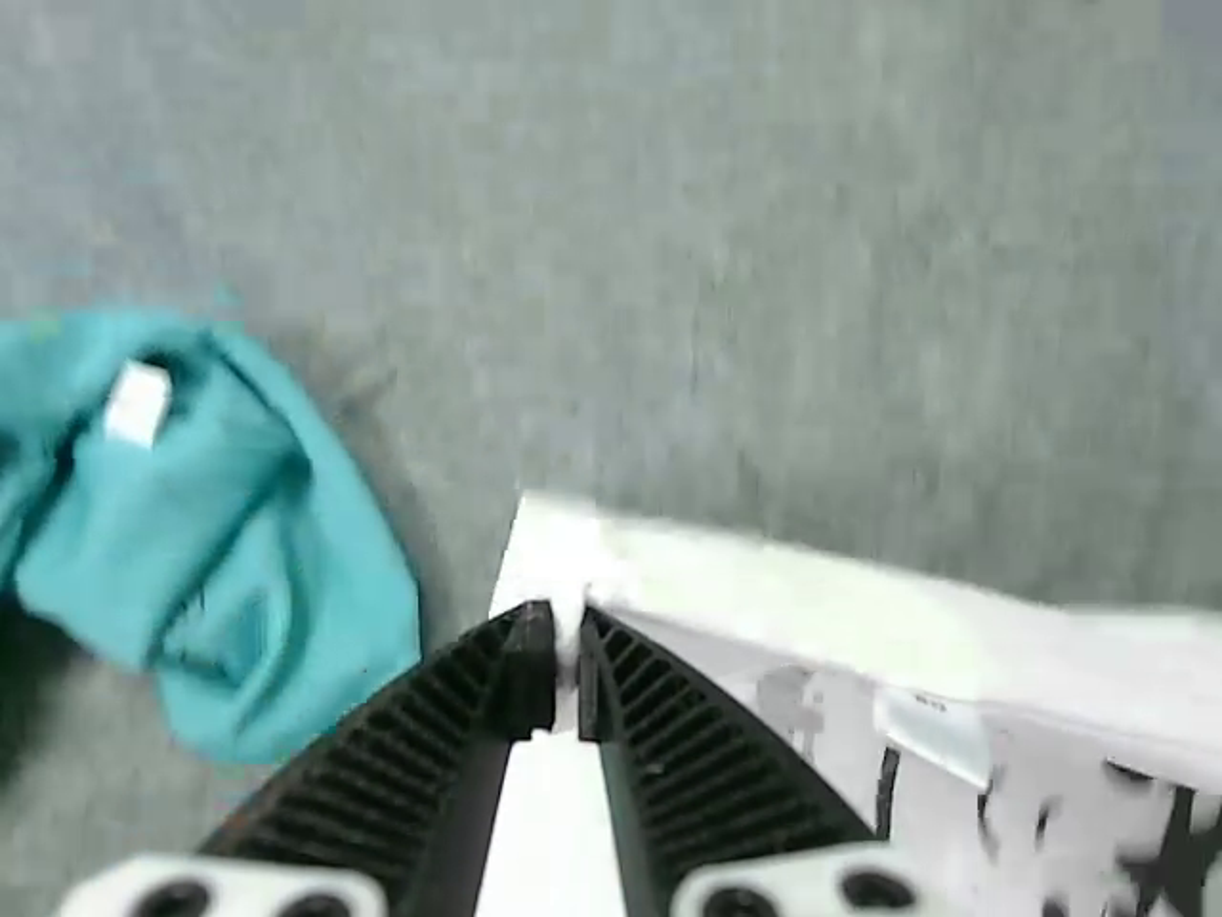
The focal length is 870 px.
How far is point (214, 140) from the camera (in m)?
0.251
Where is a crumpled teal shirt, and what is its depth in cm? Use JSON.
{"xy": [180, 516], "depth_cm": 20.3}
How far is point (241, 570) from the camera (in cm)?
20.7
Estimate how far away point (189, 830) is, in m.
0.222
